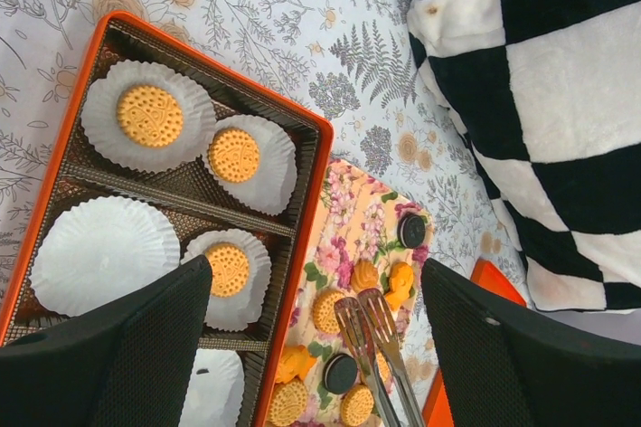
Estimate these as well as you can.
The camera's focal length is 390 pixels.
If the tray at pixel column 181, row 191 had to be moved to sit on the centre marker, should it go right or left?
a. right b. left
a.
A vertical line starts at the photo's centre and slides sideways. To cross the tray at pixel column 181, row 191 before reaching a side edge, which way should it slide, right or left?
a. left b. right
a.
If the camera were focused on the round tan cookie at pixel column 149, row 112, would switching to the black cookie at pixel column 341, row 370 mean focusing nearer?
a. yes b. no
b.
